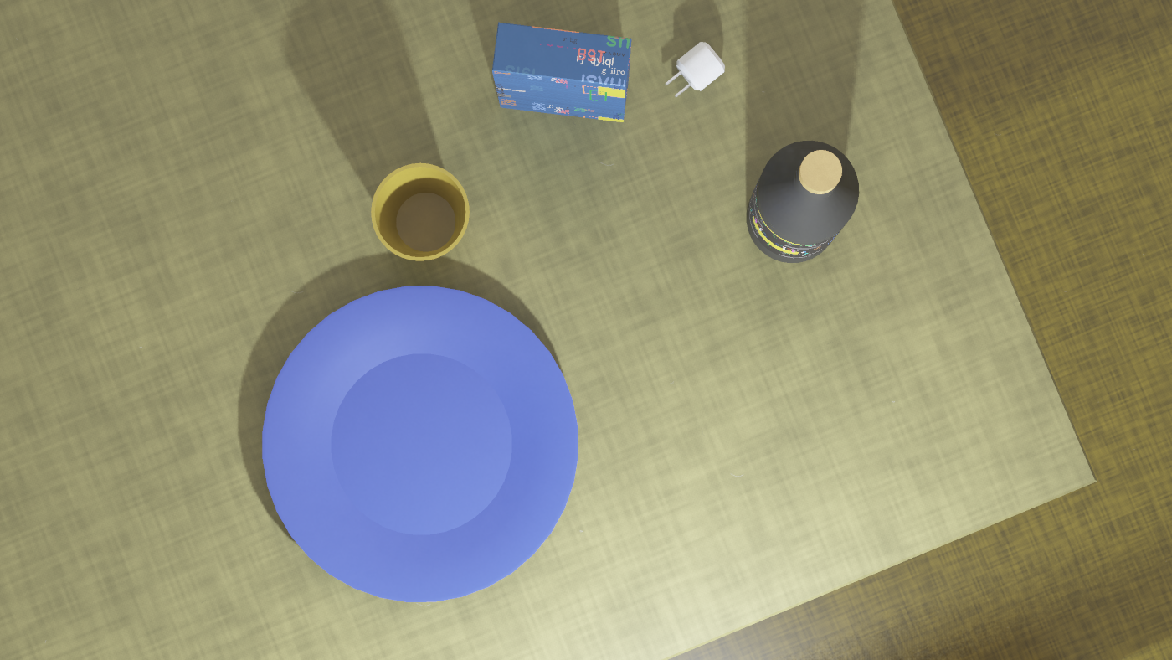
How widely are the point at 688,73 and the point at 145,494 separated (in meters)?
0.563

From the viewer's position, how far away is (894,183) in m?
2.318

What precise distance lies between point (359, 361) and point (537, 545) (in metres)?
0.210

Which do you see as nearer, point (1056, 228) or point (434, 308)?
point (434, 308)

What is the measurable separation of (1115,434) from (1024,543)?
152mm

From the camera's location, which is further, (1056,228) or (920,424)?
(1056,228)

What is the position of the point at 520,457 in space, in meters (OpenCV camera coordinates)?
(-0.054, 0.104, 2.297)

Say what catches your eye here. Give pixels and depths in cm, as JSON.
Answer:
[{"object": "bottle", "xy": [802, 201], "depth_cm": 208.1}, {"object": "cup", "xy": [420, 212], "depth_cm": 231.4}]

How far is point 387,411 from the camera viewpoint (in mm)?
2302

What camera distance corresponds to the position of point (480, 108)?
232.4 cm

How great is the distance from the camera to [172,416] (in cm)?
230.7

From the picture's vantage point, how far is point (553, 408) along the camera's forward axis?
2.290 meters

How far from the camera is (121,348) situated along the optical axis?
7.581 feet

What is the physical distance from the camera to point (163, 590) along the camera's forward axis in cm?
229.7

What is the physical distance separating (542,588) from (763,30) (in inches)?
19.49

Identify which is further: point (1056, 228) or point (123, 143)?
point (1056, 228)

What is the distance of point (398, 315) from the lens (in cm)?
229.8

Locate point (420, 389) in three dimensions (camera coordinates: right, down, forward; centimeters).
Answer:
(-13.6, 4.9, 230.3)
